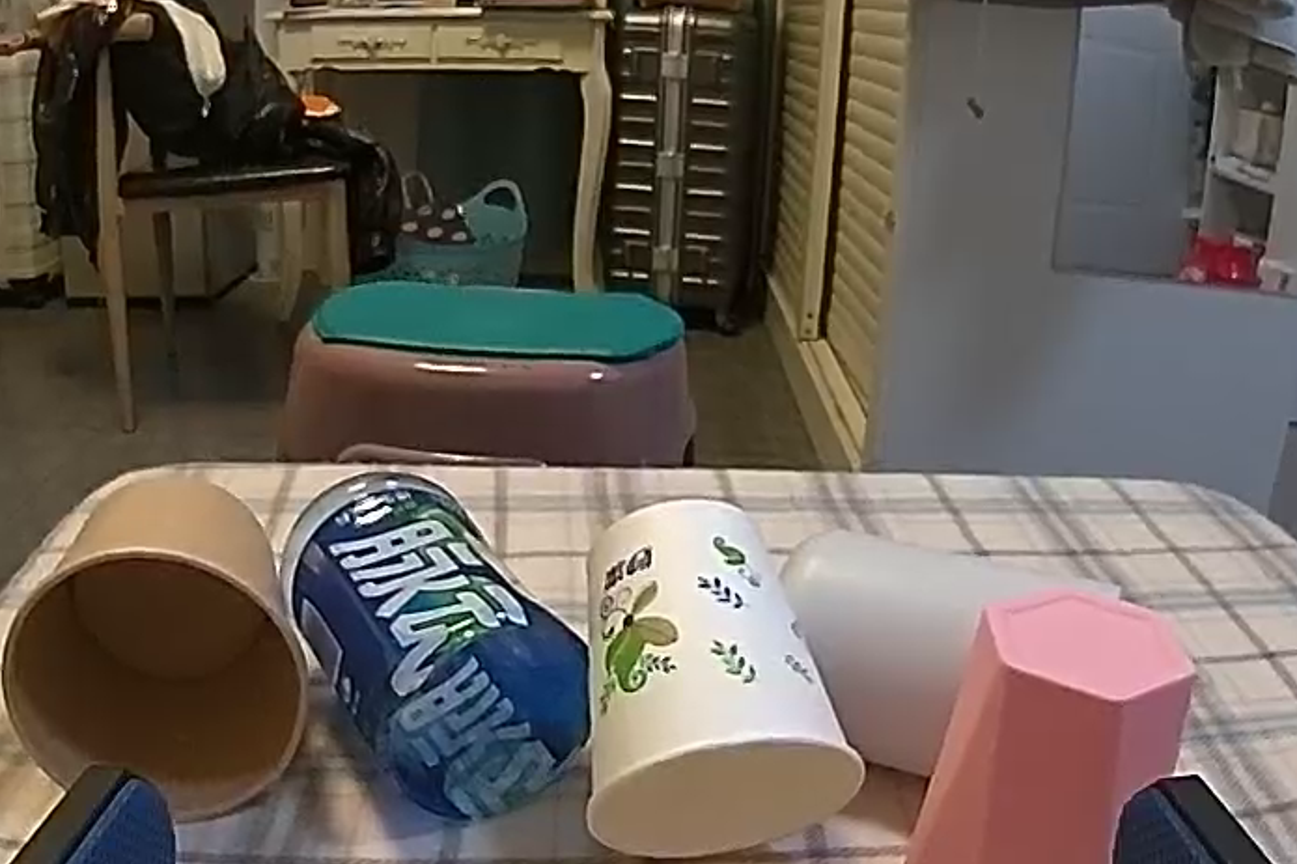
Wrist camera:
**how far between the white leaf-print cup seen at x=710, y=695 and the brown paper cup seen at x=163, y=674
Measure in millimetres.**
About 196 millimetres apart.

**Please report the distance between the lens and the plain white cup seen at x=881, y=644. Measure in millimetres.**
320 millimetres or so.

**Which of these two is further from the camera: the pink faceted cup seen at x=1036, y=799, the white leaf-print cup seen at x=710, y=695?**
The white leaf-print cup sits farther back.

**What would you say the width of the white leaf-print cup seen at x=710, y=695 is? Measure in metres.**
Looks like 0.059 metres.

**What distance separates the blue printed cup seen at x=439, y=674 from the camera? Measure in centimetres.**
It's 29.0 centimetres away.

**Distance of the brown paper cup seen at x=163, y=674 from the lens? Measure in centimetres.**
Roughly 35.6 centimetres from the viewpoint.

